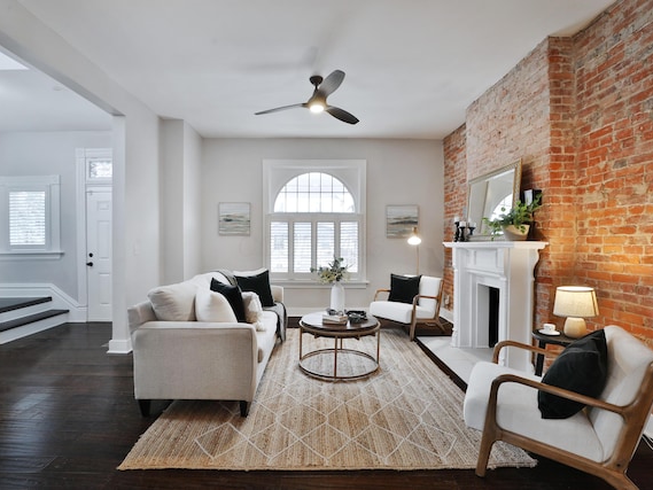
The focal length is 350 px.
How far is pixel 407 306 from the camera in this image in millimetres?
4773

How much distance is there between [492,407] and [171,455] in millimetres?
1920

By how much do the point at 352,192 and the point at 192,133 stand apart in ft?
9.21

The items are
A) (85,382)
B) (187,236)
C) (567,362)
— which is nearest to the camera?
(567,362)

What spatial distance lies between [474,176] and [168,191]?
13.8ft

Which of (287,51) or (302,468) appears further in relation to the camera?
(287,51)

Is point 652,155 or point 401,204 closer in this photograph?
point 652,155

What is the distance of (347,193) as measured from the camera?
6.26 meters

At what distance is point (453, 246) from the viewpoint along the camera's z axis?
14.5ft

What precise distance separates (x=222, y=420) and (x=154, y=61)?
3.35 meters

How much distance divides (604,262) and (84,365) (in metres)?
4.92

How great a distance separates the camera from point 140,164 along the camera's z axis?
172 inches

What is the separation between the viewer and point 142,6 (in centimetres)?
261

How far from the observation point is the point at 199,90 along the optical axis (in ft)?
13.4

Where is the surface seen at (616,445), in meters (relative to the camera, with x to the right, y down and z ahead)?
(1.37, 0.95, 1.73)

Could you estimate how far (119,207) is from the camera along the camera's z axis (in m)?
4.02

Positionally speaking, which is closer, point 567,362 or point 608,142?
point 567,362

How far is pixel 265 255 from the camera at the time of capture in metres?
6.09

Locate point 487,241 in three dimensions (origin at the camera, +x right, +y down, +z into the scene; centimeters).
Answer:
(175, -4, 395)

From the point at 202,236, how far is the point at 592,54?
5468 millimetres

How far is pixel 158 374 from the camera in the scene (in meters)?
2.55

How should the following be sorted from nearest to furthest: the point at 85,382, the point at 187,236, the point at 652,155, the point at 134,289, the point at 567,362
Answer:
the point at 567,362 → the point at 652,155 → the point at 85,382 → the point at 134,289 → the point at 187,236

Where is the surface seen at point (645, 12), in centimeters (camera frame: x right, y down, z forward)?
(217, -159, 252)
